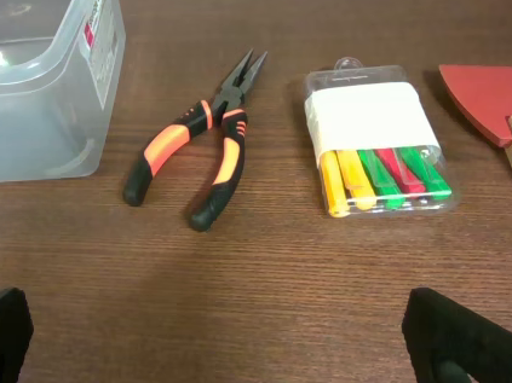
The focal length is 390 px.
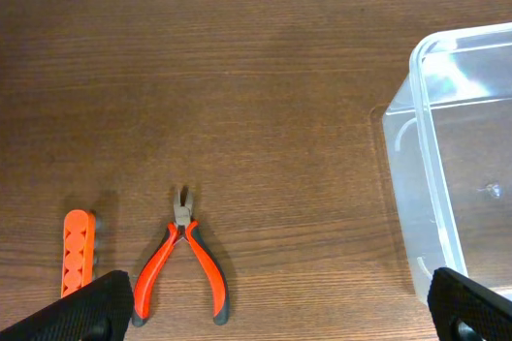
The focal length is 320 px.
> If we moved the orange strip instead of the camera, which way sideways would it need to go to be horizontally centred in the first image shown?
Right.
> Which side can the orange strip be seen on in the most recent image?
Left.
